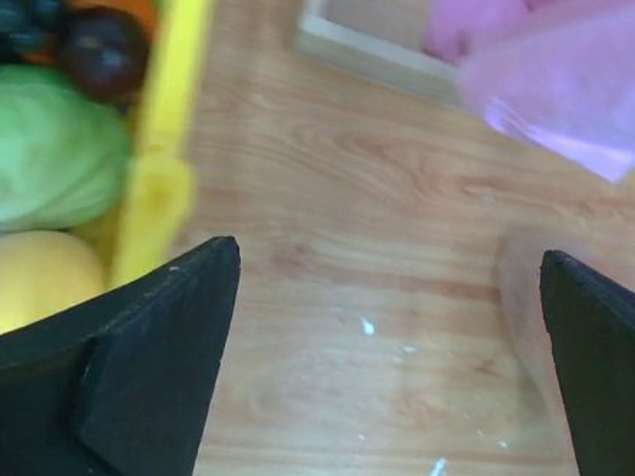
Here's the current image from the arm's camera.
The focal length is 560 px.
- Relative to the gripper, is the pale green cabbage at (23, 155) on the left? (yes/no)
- Yes
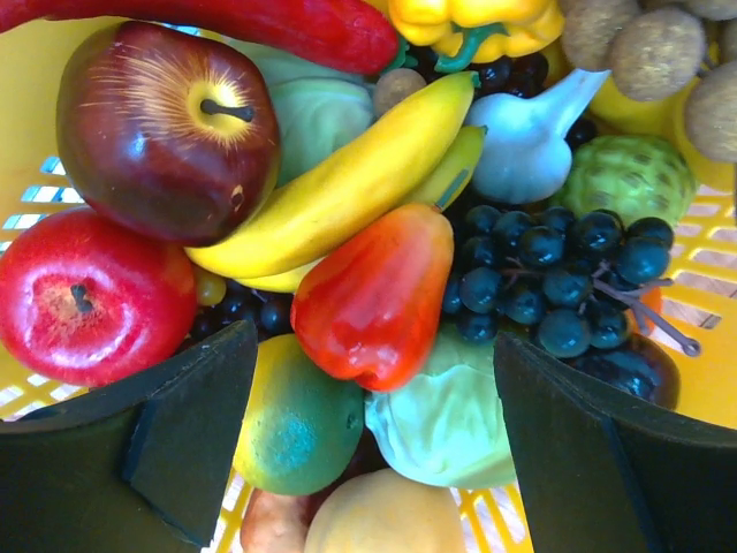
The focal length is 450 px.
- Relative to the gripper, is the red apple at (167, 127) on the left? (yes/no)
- Yes
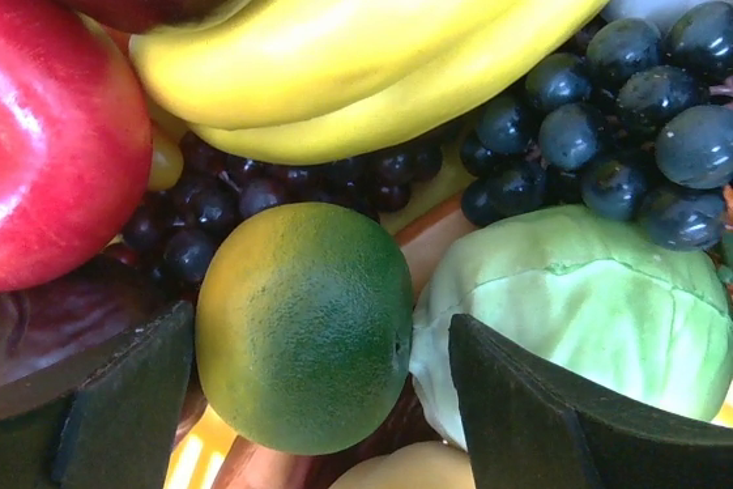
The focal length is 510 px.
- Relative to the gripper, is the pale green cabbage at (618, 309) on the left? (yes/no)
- No
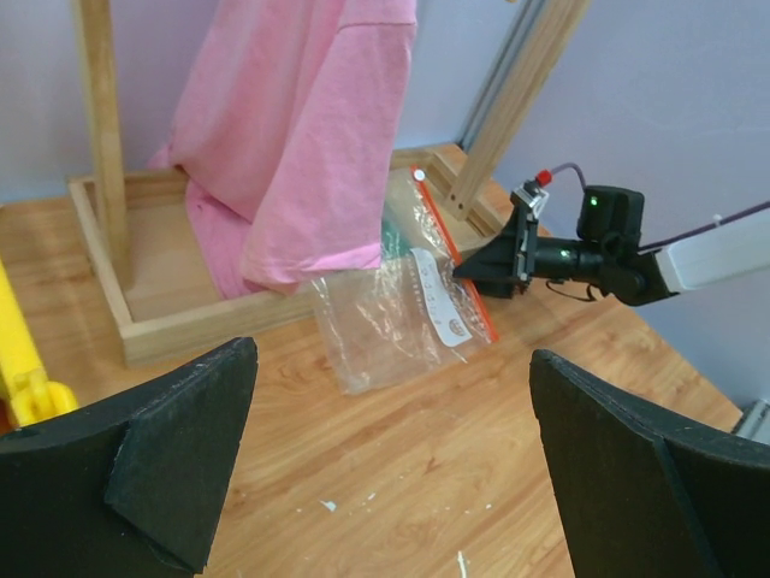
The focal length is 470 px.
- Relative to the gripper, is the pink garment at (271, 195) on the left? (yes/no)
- Yes
